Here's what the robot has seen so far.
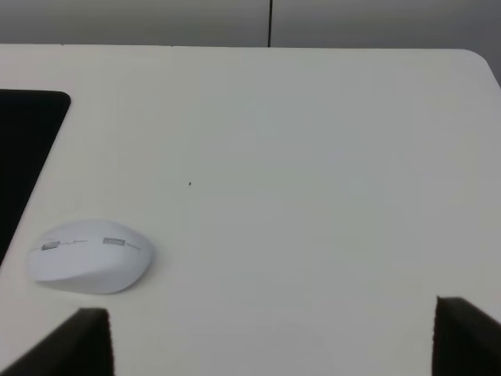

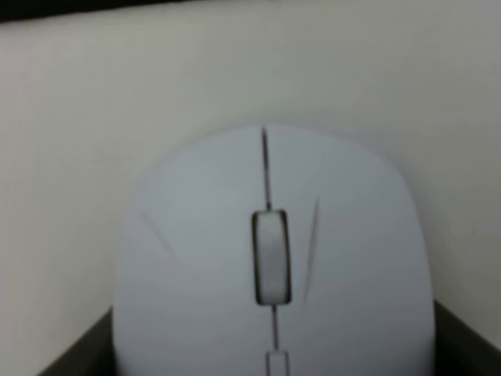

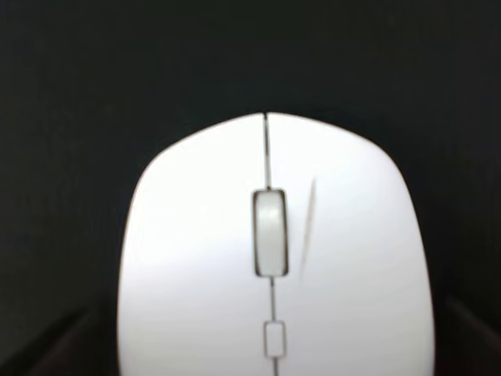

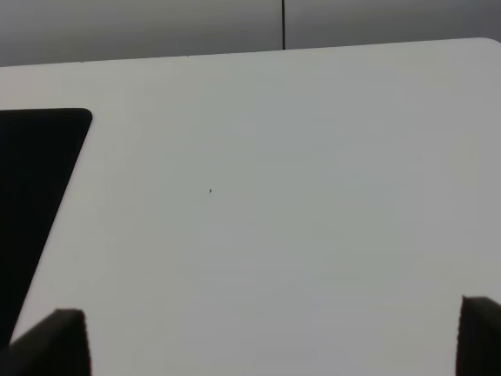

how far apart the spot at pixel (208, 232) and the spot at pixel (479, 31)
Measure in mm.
523 mm
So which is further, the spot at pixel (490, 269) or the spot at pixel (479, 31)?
The spot at pixel (479, 31)
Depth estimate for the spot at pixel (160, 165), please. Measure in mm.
537 mm
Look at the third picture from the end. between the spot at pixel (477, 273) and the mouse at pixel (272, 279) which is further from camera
The spot at pixel (477, 273)
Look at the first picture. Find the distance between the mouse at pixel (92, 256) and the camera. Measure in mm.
384 mm
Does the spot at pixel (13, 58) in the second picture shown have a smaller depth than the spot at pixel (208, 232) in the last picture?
Yes
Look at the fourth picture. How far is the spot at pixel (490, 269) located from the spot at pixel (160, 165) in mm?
319 mm
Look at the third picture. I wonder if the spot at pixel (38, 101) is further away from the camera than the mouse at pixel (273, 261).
Yes
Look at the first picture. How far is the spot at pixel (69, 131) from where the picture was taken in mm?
556 mm
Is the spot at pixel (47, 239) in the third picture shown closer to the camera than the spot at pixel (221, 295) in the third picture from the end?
No
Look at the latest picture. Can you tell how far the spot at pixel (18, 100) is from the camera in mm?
641 mm
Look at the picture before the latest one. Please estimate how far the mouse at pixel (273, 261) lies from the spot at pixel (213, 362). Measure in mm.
21 mm
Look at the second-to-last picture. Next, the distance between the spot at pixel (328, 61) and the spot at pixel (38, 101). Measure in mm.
68 mm
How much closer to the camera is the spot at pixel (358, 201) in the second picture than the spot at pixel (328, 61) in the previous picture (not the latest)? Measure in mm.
27 mm
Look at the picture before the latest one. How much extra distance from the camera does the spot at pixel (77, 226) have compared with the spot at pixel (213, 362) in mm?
33 mm
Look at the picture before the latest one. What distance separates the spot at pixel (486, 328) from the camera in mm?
98 mm
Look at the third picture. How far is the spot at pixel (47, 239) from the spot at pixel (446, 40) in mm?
103 mm
